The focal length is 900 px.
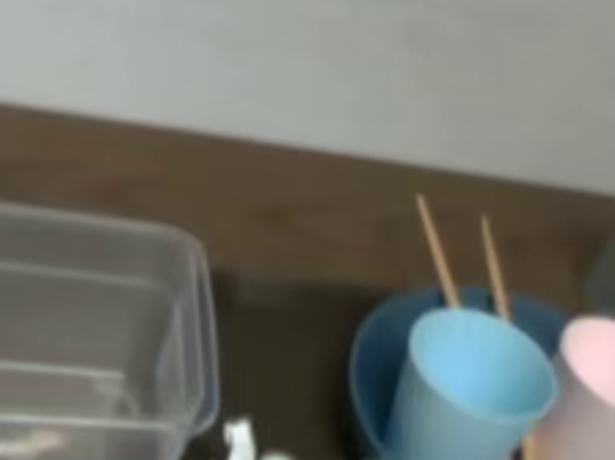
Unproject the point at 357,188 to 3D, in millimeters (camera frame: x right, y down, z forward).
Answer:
(40, -31, 712)

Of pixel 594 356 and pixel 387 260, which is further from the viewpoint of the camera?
pixel 387 260

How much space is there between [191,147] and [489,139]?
0.822 ft

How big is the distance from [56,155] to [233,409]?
0.258 metres

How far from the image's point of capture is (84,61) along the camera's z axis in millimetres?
669

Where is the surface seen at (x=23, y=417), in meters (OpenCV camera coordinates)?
(-0.104, 0.069, 0.330)

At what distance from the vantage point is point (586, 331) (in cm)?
48.3

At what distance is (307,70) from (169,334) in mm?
310

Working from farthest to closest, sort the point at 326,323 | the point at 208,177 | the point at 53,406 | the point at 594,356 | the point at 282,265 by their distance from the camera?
the point at 208,177 > the point at 282,265 > the point at 326,323 > the point at 594,356 > the point at 53,406

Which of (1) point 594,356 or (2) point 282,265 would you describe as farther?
(2) point 282,265

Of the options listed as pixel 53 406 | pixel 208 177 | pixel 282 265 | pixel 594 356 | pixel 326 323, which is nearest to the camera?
pixel 53 406

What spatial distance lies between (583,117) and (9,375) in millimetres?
519

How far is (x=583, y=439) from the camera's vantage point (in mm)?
451

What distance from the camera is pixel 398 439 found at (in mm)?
447

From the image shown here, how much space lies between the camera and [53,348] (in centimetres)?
46.8

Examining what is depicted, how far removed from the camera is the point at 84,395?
0.468 meters

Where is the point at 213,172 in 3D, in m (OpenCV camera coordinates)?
(-0.069, -0.042, 0.677)

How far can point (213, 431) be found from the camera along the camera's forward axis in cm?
46.9

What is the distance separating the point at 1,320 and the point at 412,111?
39.6cm

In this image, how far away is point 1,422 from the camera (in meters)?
0.328

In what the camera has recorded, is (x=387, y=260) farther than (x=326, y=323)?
Yes

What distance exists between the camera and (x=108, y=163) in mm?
652

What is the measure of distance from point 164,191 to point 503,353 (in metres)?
0.286
